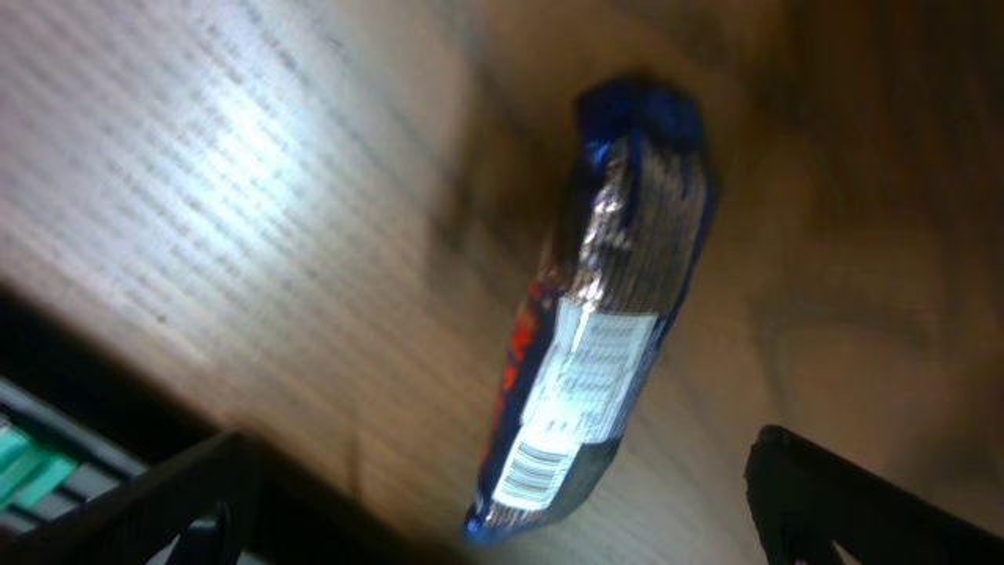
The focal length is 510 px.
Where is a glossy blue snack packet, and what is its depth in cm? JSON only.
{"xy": [607, 287], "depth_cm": 11.4}
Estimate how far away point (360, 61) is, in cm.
11.8
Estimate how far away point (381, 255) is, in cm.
14.2
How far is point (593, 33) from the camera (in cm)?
11.5
